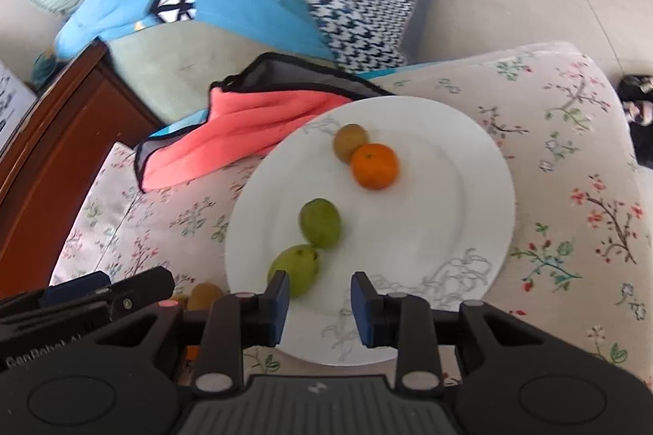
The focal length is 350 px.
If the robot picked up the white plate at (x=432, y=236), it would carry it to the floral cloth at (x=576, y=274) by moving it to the right in the frame.
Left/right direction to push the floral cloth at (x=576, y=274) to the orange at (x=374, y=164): left.
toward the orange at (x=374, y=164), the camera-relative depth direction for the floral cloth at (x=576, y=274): farther
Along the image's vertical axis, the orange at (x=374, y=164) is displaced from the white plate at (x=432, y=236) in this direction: up.
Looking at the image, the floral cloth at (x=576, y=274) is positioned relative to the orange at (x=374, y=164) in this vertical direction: down.
